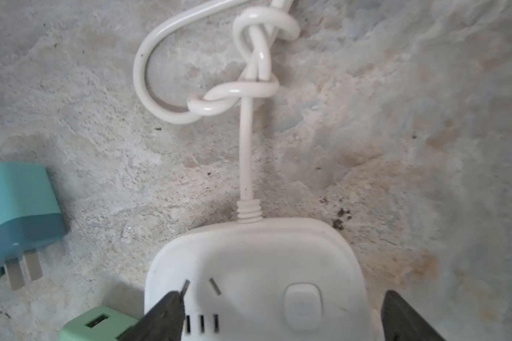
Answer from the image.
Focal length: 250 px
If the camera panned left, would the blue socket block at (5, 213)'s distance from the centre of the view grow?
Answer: no
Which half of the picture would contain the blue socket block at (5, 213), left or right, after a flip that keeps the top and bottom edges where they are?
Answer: right
